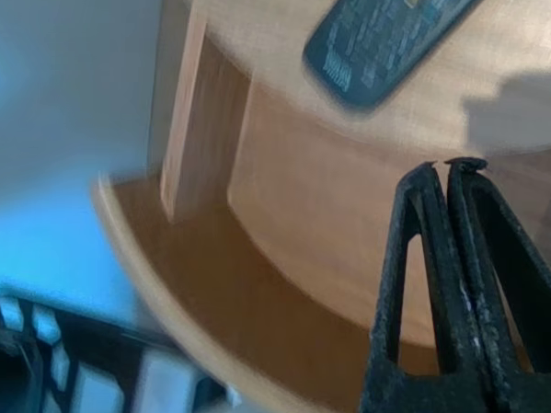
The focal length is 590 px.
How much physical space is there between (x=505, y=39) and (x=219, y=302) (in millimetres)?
244

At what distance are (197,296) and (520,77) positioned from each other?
239 mm

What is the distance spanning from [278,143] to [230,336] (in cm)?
14.6

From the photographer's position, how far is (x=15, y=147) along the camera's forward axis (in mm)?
924

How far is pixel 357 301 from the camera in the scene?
0.428 m

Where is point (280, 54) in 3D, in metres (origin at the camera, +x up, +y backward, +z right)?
(0.082, -0.317, 0.004)

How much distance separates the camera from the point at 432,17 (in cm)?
26.7

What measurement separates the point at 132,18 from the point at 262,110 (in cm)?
63.4

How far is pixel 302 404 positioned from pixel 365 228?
0.431 feet

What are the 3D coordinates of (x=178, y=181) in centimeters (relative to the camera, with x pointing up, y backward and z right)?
(1.8, -42.3, -6.5)

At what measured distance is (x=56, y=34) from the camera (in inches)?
35.18

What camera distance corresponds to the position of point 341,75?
29.7 cm

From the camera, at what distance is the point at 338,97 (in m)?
0.303

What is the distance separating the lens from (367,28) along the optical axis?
0.924 ft

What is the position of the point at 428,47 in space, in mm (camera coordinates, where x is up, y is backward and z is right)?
(77, -274, 74)

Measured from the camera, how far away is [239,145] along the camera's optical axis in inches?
17.96

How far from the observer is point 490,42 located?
0.266 m
